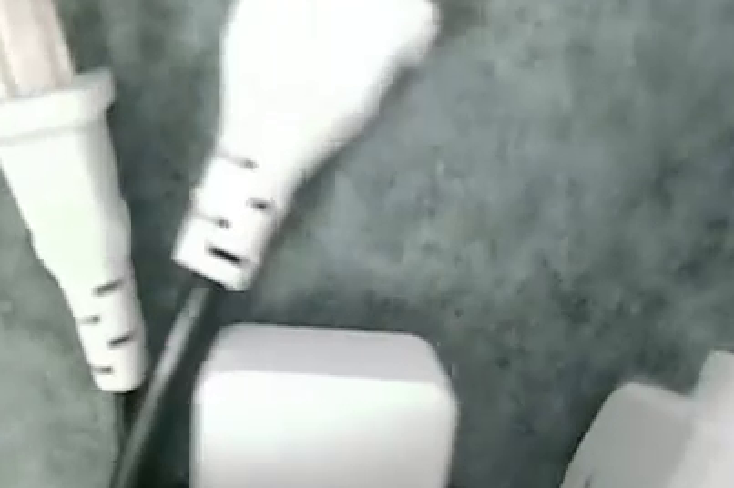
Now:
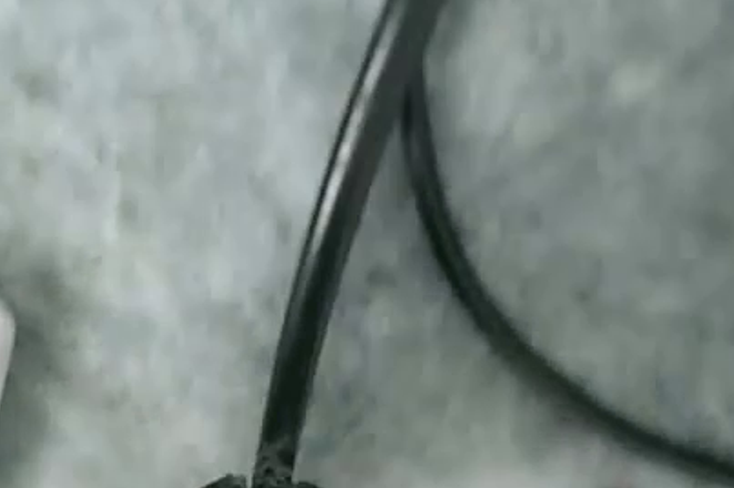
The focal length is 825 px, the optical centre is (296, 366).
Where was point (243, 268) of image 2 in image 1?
out of view
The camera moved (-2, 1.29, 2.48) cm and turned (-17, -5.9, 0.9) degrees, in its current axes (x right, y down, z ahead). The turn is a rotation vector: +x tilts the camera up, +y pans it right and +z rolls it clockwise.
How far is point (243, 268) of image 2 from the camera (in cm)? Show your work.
Match in image 1: out of view, so can't triangulate
Estimated depth ≈ 11.9 cm
